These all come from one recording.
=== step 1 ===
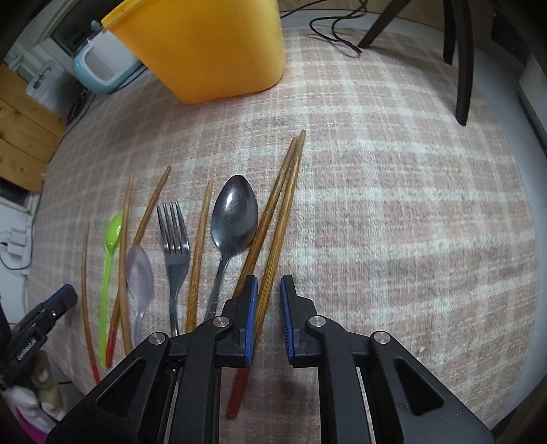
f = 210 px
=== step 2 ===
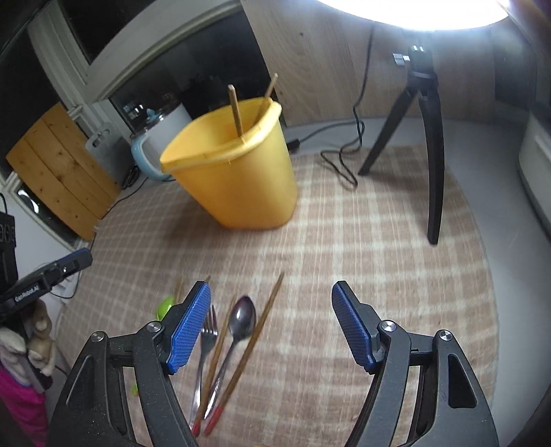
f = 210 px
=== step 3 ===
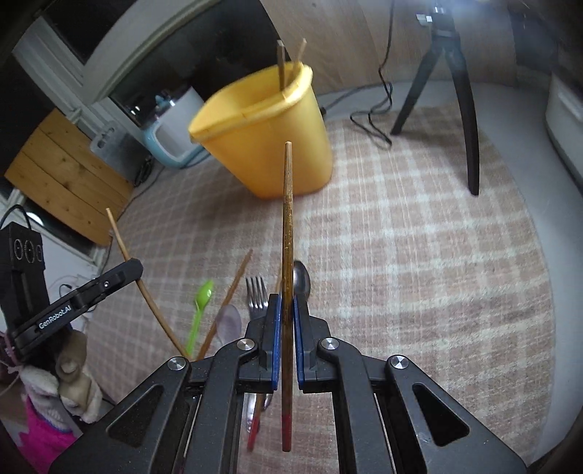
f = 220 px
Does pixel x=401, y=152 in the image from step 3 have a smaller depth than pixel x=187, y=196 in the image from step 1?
No
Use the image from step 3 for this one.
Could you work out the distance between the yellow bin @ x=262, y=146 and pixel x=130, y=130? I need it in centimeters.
71.7 cm
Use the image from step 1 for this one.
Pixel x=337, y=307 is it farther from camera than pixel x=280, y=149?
No
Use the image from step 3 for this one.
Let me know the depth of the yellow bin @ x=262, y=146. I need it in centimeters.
21.3 cm
